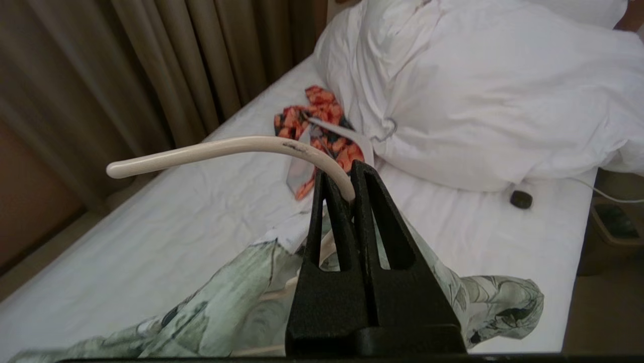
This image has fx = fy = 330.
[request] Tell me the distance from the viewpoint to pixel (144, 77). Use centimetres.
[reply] It's 166.3 cm away.
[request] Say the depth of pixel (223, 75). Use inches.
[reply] I'd estimate 70.2 in.
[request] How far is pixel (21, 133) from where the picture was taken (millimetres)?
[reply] I'd say 1331 mm.
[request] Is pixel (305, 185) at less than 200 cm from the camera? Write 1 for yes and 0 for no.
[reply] 1
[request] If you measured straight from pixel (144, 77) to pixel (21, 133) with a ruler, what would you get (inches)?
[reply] The distance is about 22.8 in.
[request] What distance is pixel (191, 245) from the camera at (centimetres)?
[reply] Around 90.3 cm.
